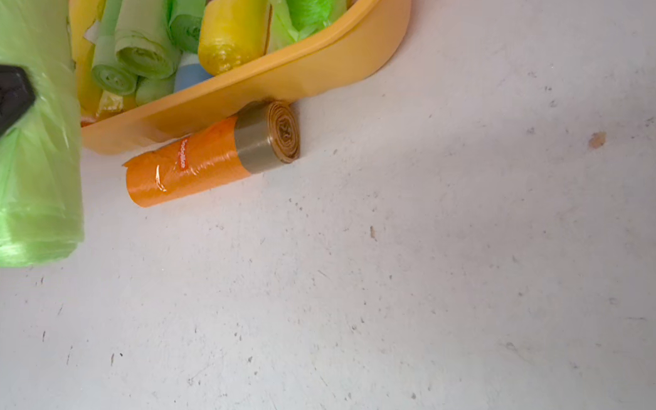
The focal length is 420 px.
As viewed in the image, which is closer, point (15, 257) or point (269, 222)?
point (15, 257)

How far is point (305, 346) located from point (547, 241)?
13.9 cm

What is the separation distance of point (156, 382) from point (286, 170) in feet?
0.624

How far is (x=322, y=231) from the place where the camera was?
0.298 m

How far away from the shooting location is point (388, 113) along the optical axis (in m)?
0.307

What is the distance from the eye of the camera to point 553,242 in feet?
0.814

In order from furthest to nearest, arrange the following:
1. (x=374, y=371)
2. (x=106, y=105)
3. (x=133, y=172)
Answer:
(x=106, y=105)
(x=133, y=172)
(x=374, y=371)

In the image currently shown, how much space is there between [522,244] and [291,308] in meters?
0.132

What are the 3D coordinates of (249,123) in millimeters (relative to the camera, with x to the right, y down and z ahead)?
(-56, -54, 299)

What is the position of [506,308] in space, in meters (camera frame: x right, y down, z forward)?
(0.084, 0.049, 0.245)

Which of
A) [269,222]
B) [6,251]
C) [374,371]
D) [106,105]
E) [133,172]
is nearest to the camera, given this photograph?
[6,251]

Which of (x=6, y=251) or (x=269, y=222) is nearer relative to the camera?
(x=6, y=251)

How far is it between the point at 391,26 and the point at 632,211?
0.147 meters

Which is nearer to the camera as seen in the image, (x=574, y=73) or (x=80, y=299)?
(x=574, y=73)

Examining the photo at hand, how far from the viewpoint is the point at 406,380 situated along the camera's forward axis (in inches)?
9.83

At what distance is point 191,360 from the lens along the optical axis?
30.7 cm

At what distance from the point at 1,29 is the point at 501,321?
27.3 centimetres

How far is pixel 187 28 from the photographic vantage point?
32.1 centimetres

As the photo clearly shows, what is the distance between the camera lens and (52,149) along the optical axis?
16.9cm

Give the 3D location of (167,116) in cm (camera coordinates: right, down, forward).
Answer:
(-12.6, -6.6, 31.7)

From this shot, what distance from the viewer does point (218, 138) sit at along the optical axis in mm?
308

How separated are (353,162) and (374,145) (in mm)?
16

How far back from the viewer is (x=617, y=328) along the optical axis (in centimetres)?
22.8
